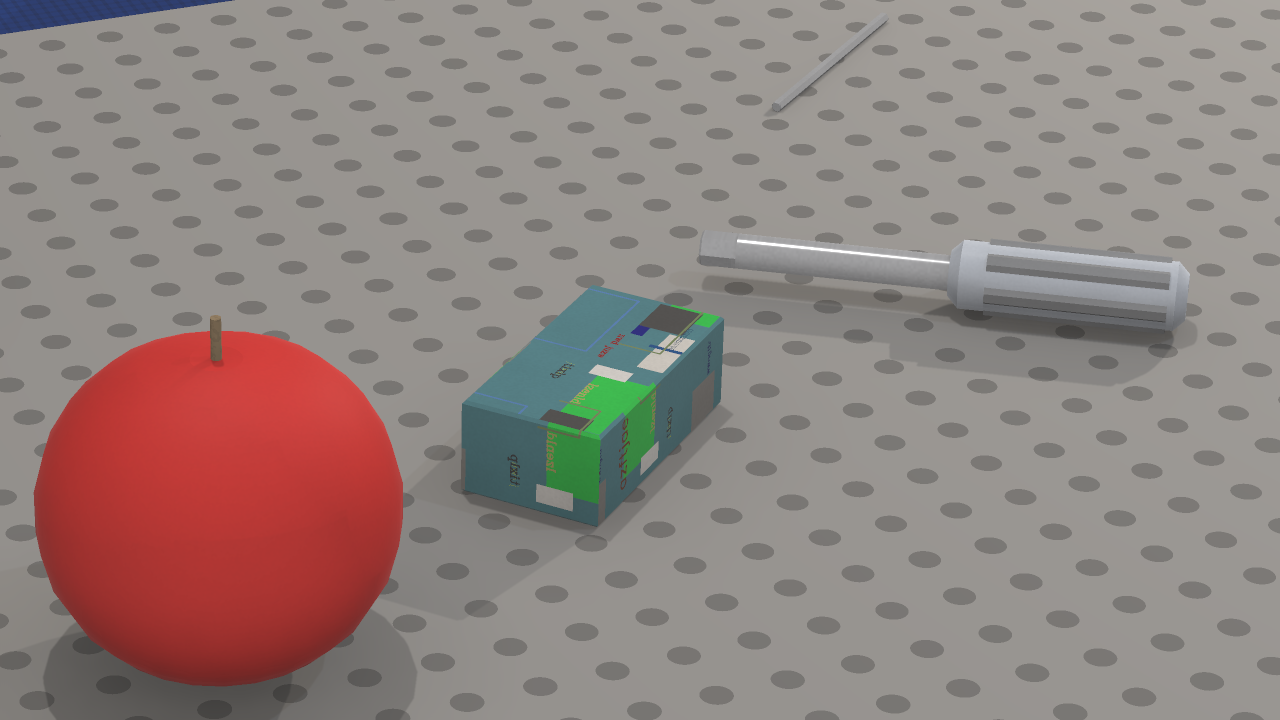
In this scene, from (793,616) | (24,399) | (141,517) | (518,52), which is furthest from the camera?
(518,52)

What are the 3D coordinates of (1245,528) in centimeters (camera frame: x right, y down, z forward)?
(14.8, 4.1, 103.2)

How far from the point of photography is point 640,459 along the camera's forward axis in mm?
1037

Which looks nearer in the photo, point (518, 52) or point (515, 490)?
point (515, 490)

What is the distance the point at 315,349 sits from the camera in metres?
1.099

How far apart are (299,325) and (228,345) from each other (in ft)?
0.559

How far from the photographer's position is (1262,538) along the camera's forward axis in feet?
3.372

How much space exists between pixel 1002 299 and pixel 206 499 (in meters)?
0.282

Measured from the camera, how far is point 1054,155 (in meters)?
1.214

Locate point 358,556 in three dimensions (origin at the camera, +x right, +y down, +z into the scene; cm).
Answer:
(-6.2, 4.3, 92.9)

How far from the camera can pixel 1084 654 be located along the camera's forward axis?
0.979 meters

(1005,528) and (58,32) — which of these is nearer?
(1005,528)

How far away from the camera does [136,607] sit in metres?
0.920

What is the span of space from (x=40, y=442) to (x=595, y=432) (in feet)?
0.473

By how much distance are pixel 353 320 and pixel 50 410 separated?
9.0 centimetres

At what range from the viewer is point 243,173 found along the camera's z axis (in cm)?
118.9

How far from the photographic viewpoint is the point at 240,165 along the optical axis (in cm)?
119.3
